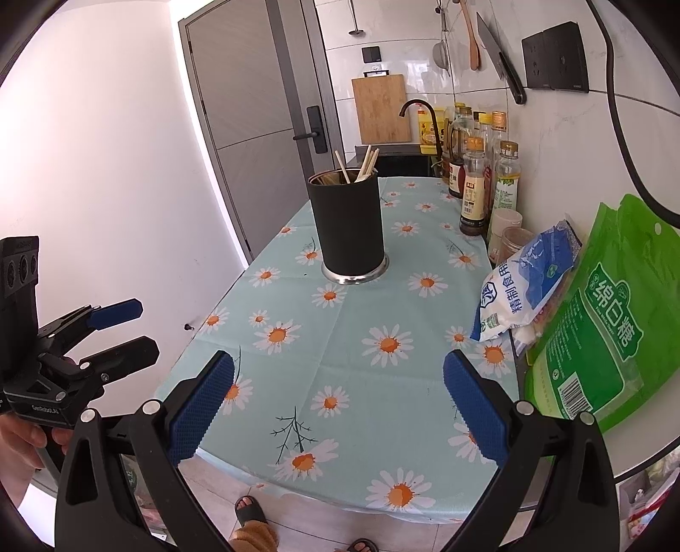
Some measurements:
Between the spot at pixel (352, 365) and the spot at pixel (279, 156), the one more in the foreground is the spot at pixel (352, 365).
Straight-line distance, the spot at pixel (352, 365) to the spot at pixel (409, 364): 2.6 in.
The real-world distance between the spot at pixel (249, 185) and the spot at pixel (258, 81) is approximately 27.9 in.
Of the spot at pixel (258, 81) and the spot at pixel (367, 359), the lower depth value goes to the spot at pixel (367, 359).
